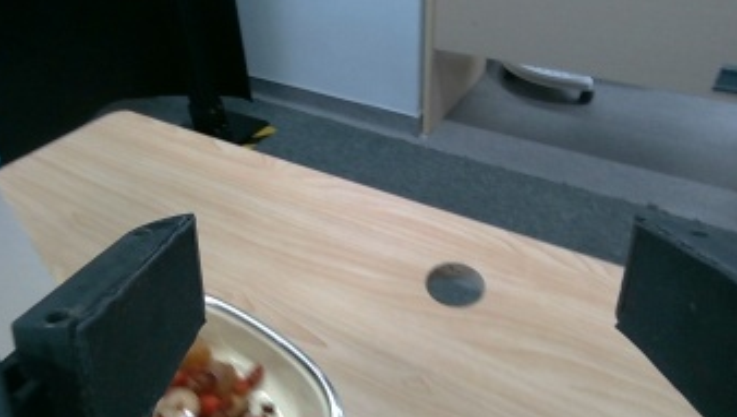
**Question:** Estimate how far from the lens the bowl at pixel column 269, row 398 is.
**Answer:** 21.9 centimeters

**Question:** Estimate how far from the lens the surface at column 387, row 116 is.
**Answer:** 172.2 centimeters

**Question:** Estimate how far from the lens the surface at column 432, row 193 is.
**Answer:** 144.5 centimeters

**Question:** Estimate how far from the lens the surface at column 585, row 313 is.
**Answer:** 37.4 centimeters

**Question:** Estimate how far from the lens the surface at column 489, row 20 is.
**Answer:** 136.8 centimeters

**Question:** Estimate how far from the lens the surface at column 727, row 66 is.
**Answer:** 113.8 centimeters

